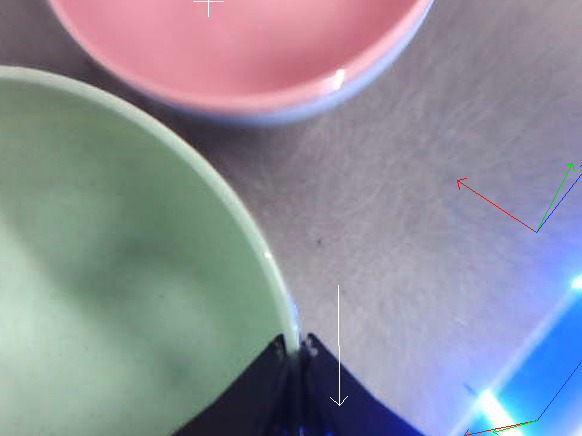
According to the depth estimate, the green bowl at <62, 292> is 17.2 centimetres from the camera.
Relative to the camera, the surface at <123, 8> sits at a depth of 22.8 centimetres.
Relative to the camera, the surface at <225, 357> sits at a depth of 16.3 centimetres.
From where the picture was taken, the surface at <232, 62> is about 25.8 centimetres away.
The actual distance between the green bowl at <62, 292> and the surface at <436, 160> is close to 18.5 centimetres.
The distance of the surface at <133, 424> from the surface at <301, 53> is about 18.1 centimetres.
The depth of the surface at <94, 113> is 13.8 centimetres.
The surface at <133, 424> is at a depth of 17.0 centimetres.
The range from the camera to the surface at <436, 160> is 27.2 centimetres.
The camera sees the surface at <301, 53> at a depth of 26.3 centimetres.
